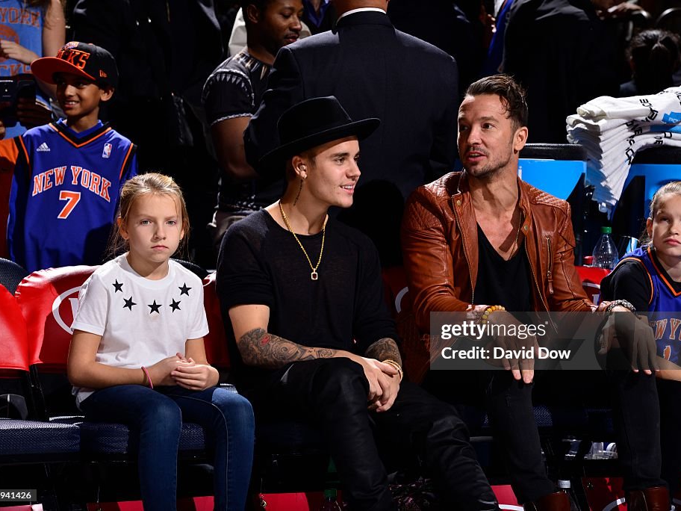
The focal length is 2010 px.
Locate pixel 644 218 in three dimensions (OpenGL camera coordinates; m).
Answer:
(1.55, 0.19, -10.18)

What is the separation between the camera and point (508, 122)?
8.07 metres

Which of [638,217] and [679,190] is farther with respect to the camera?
[638,217]

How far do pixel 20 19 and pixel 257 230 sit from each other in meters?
3.47

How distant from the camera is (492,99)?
8.06 metres

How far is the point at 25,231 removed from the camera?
8847 mm

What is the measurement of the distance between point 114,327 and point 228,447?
0.70 metres

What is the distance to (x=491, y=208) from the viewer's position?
8183mm

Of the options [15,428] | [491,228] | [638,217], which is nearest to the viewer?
[15,428]

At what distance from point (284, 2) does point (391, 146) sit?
1288mm

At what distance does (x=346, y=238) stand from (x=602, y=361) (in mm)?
1091

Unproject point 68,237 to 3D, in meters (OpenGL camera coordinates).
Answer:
(-1.20, 0.08, -8.85)

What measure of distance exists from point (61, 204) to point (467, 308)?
7.35 feet

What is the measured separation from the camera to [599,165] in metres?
10.2

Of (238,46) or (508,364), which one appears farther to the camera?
(238,46)

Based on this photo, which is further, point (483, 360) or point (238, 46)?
point (238, 46)

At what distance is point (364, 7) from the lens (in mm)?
8367

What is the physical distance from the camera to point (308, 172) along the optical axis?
24.9 ft

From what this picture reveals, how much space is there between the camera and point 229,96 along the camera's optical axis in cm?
919

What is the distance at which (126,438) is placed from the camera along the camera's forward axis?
6.84m

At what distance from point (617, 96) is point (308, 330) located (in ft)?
18.4

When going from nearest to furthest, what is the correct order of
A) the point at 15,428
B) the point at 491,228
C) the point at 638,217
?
the point at 15,428
the point at 491,228
the point at 638,217

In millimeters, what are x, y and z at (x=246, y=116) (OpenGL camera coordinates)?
(-429, 638, -9191)
